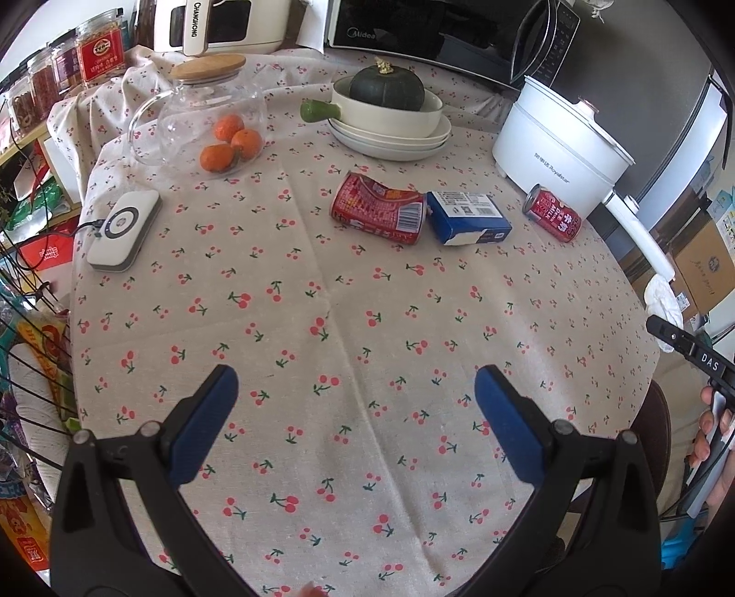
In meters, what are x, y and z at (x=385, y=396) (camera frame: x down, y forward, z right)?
(0.076, 0.189, 0.021)

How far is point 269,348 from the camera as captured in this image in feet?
0.62

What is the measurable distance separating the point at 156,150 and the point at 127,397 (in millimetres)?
318

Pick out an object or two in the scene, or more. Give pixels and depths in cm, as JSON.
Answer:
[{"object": "wooden lid", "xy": [207, 66], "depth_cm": 18.7}]

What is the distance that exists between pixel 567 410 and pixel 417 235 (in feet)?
0.73

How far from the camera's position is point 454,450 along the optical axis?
174mm

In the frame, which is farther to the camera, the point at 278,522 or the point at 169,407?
the point at 169,407

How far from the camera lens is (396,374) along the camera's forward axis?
0.653ft

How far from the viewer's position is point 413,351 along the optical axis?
0.688ft

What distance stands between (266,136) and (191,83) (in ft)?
0.47

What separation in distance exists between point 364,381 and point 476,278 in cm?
15.6

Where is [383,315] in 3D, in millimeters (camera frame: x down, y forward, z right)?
(21, 224, 22)

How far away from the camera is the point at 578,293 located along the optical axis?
282mm

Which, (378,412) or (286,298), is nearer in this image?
(378,412)

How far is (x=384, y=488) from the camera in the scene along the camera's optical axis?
153 mm

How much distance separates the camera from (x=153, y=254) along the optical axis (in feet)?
0.68

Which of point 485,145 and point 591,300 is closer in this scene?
point 591,300

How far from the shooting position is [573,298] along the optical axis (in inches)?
10.78
